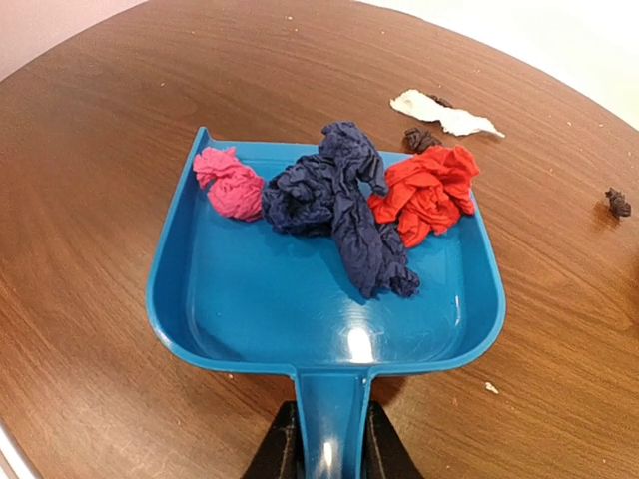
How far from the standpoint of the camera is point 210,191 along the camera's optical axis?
123mm

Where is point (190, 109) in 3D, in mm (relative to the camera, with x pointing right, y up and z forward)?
(-121, 116, 274)

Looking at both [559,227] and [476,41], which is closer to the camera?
[559,227]

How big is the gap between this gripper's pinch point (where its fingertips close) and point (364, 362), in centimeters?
2.3

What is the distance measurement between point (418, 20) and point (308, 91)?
33.4cm

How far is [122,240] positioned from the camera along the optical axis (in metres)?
0.190

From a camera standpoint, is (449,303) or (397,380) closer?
(449,303)

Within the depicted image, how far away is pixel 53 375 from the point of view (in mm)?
135

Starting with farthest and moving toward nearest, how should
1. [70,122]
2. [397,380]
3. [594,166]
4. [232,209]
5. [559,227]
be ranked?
[594,166], [70,122], [559,227], [397,380], [232,209]

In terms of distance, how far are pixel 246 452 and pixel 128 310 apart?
99mm

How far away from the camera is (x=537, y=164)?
0.271 meters

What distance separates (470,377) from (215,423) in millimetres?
132

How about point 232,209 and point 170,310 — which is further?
point 232,209

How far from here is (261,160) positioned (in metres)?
0.146

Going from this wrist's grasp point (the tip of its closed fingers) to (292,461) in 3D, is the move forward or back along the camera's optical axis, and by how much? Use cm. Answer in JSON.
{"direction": "back", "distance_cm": 2.4}

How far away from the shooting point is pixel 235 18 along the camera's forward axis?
0.420 meters

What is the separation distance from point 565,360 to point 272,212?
0.194 m

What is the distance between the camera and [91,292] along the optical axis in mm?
167

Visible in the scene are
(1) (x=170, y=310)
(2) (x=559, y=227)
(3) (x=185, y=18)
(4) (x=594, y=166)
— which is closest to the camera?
(1) (x=170, y=310)

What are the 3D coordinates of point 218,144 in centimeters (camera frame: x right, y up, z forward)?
(-4.9, 4.3, 14.8)

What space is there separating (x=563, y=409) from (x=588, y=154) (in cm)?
29.7

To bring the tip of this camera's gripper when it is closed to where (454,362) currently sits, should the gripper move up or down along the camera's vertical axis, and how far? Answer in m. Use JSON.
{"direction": "up", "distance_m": 0.020}

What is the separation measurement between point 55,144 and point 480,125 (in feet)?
1.316

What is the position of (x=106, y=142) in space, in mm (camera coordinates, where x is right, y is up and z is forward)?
(-189, 83, 244)

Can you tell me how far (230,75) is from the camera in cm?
31.2

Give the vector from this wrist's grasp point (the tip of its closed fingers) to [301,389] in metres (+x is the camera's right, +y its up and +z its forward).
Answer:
(-0.008, 0.016, -0.012)

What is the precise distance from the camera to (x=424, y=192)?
11.8 centimetres
